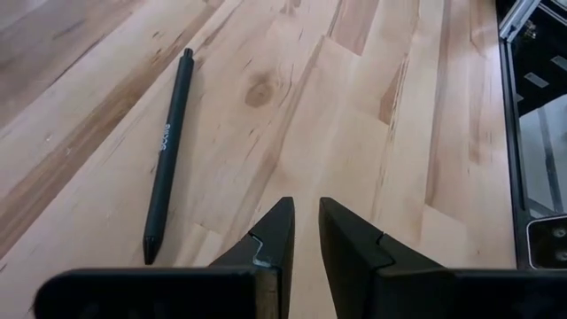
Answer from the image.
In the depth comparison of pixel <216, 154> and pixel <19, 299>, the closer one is pixel <19, 299>.
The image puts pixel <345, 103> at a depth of 9.7 in.
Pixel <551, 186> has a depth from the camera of 70.9 in.
